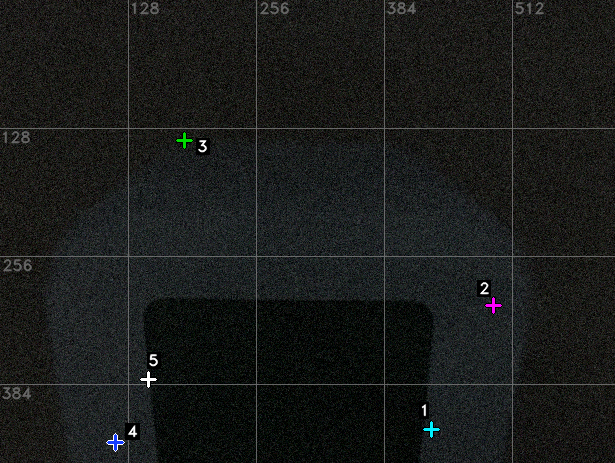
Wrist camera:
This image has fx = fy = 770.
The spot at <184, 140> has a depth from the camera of 0.353 metres.
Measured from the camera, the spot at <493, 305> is 0.094 metres away.
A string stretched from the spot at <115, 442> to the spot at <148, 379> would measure 0.011 metres.
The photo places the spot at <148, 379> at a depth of 0.096 metres.
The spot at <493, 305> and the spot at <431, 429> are 0.019 metres apart.
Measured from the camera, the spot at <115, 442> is 0.098 metres away.
